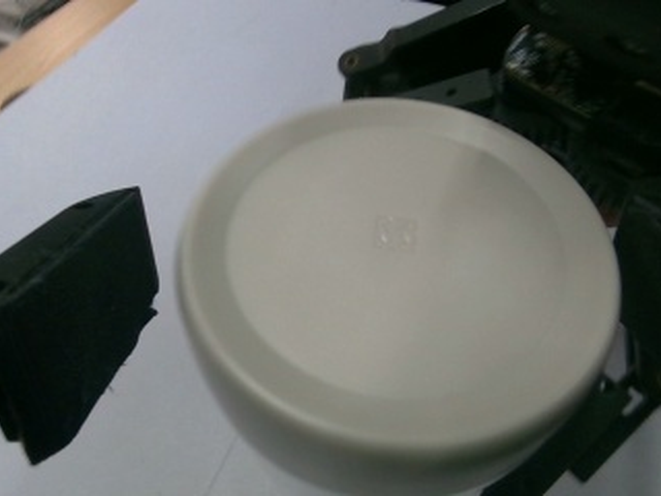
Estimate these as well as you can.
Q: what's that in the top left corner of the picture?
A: it's a light brown strip that looks like wood.
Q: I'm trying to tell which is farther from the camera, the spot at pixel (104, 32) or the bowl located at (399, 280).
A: The spot at pixel (104, 32)
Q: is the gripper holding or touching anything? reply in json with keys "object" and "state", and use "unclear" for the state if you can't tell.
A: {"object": "round off-white object", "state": "unclear"}
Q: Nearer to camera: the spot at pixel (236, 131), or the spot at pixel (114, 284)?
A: The spot at pixel (114, 284)
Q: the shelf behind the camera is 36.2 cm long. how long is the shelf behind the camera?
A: 36.2 cm
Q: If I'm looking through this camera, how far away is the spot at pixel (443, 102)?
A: 132 mm
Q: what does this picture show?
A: a round off-white object with a shallow recessed face and a small square mark sits between dark gripper parts, over a pale surface.
